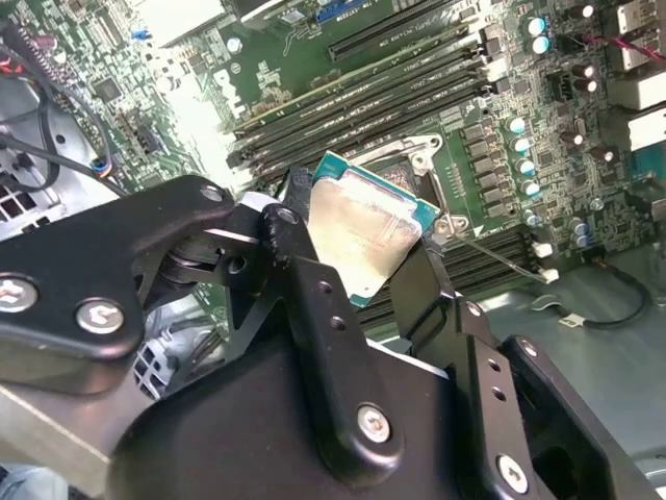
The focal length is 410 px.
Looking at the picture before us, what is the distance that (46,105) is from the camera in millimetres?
232

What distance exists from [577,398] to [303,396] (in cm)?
7.3

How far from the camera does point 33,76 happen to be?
226 mm

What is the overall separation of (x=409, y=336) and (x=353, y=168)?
0.057 meters

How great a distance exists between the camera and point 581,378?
8.35 inches

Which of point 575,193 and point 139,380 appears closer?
point 575,193

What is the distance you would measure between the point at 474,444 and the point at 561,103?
8.80 inches

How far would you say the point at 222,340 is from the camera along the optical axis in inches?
12.84

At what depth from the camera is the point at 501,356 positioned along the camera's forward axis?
0.320ft

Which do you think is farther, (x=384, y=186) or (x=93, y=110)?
(x=93, y=110)

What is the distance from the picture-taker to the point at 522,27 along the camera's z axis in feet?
0.699

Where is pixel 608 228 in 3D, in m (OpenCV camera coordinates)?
(0.179, -0.013, 0.263)

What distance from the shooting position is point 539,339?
0.246 metres

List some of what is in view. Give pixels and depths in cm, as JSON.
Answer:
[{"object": "cpu", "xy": [359, 223], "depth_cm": 14.1}]

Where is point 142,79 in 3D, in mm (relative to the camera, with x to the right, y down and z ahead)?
(-106, -95, 231)

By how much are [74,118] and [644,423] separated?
334mm

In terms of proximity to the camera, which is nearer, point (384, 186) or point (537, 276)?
point (384, 186)

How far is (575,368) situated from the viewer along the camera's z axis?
0.219m
